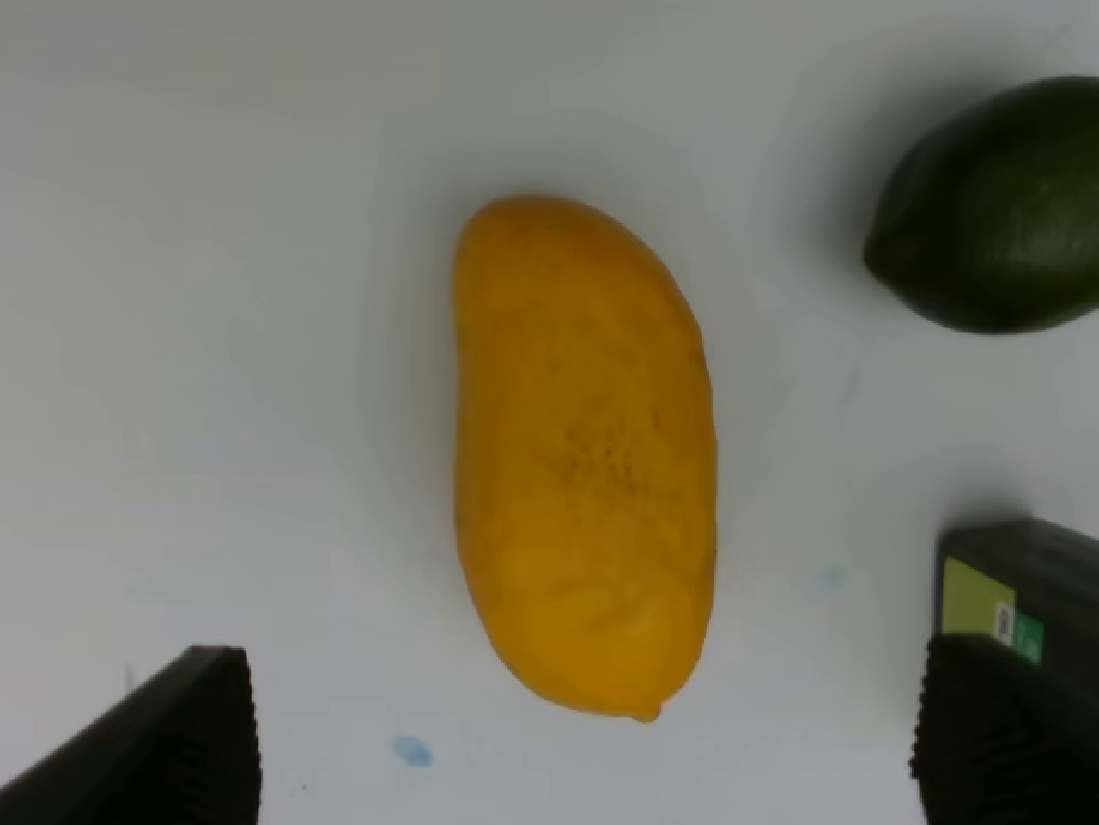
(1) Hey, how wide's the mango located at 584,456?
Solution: about 6.0 centimetres
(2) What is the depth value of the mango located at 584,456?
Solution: about 22.3 centimetres
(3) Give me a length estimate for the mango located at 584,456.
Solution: about 11.5 centimetres
